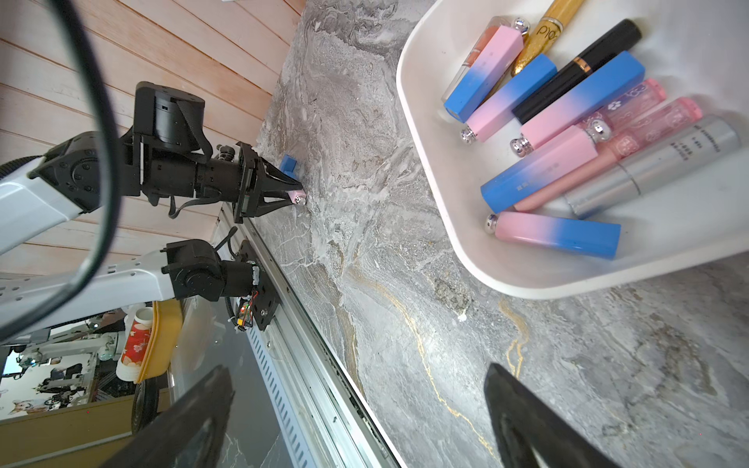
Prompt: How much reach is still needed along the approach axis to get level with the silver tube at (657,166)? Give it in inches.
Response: Around 3.7 in forward.

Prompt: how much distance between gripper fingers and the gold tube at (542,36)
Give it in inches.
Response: Around 10.9 in to the gold tube at (542,36).

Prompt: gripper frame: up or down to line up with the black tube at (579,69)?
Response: For pointing at the black tube at (579,69), the required vertical shift in the gripper frame is up.

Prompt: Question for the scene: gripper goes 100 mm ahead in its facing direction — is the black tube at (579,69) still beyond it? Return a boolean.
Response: true

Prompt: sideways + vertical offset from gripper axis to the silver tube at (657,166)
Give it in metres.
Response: In gripper coordinates, pointing the fingers straight at the silver tube at (657,166) calls for a shift of 0.174 m to the right and 0.051 m up.

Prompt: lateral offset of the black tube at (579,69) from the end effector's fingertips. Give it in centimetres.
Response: For the black tube at (579,69): 15.8 cm to the right.

